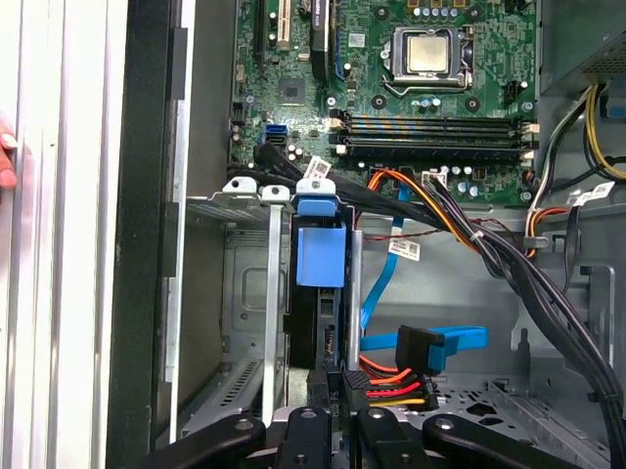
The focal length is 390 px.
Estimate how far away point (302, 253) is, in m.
0.17
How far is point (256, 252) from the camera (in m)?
0.33
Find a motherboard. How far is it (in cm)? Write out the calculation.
Position in the image: (418, 87)
Edges: (233, 103), (534, 103)
Size in pixels = 534 − 233 = 301 px
Physical size ≈ 24.4 cm
Depth = focal length × physical size / size in pixels = 390 × 24.4 / 301 = 31.6 cm
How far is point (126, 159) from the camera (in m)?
0.16
